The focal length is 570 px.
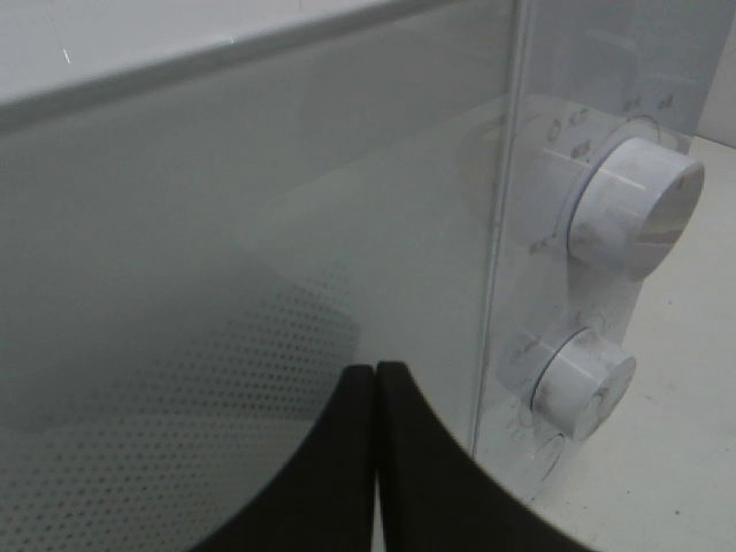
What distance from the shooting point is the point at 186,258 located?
84mm

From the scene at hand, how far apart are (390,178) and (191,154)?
4.1 cm

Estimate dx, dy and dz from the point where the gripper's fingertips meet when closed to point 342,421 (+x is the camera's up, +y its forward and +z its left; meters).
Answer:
(0.004, -0.029, 0.004)

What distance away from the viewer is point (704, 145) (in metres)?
0.566

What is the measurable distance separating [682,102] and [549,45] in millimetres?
82

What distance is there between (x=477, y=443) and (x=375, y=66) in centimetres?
13.6

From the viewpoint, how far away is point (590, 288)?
0.191m

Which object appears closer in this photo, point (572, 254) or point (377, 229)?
point (377, 229)

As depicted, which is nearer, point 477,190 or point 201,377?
point 201,377

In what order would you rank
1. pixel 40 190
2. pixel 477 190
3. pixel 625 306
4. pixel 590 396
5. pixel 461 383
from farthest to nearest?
pixel 625 306
pixel 590 396
pixel 461 383
pixel 477 190
pixel 40 190

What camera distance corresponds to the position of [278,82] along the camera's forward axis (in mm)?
82

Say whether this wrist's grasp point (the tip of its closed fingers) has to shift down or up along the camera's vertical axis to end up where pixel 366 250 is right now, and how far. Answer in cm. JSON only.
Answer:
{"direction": "up", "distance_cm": 3.2}

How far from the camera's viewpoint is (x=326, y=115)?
0.296ft

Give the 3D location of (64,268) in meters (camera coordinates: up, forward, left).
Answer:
(-0.002, 0.073, 0.038)

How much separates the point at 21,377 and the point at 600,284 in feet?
0.573

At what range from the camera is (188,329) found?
0.089m

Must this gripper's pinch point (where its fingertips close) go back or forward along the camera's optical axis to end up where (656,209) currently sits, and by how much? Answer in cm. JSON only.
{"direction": "forward", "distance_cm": 2.5}

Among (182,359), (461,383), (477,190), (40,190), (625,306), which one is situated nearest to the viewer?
(40,190)

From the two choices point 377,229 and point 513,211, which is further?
point 513,211

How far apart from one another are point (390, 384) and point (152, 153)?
57 mm

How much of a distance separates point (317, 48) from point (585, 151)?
9.2 cm

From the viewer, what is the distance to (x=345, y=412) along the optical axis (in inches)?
3.73

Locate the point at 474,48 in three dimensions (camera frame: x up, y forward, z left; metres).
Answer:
(0.038, 0.107, -0.020)

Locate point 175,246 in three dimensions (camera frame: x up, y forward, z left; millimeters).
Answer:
(1, 82, 27)

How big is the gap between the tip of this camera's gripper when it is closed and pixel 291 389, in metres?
0.018

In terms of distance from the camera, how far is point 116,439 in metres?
0.088

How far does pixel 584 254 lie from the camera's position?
0.160 metres
